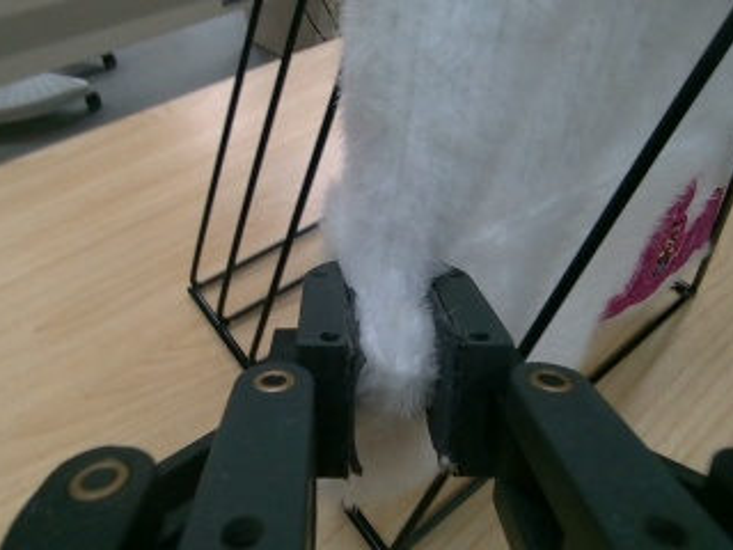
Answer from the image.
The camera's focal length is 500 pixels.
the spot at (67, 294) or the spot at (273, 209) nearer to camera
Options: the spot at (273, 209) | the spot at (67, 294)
the spot at (67, 294)
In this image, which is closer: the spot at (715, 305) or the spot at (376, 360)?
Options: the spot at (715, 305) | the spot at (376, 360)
the spot at (376, 360)
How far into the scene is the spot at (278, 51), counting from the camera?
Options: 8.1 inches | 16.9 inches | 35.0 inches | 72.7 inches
72.7 inches
